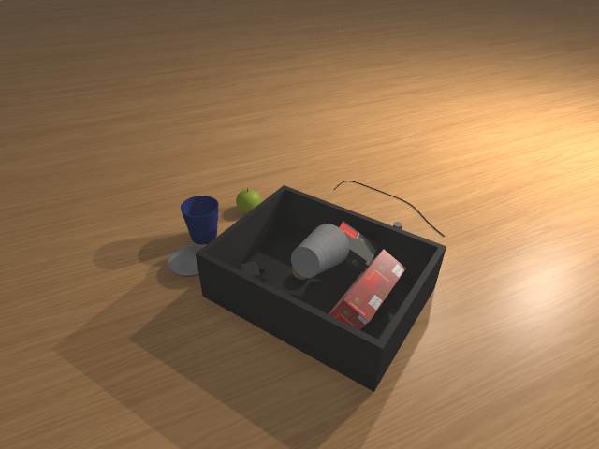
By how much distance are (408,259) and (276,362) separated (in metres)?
0.36

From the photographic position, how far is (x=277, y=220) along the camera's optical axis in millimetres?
1083

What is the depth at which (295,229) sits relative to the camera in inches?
43.85

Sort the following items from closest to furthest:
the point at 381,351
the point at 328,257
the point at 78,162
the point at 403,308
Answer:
the point at 381,351
the point at 403,308
the point at 328,257
the point at 78,162

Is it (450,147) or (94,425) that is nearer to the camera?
(94,425)

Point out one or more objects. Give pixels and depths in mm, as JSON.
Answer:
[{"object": "box", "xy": [358, 248], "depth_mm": 924}, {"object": "cup", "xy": [201, 224], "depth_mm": 1032}, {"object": "bowl", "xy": [184, 261], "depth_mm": 1027}]

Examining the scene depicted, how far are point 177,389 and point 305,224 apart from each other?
0.48 meters

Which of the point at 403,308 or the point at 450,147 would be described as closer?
the point at 403,308

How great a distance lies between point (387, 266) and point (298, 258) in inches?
7.17

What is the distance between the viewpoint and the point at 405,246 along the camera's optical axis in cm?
94.5

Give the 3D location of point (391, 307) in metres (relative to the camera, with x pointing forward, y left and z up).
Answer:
(0.927, -0.191, -0.171)

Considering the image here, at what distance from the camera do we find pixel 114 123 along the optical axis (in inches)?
62.93

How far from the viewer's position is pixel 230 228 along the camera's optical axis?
3.077 feet

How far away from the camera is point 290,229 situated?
1124 millimetres

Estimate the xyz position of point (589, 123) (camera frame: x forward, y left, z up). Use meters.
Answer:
(1.663, -1.074, 0.377)

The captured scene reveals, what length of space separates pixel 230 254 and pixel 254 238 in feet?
0.27

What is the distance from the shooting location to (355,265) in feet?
3.02

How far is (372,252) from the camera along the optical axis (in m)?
0.94
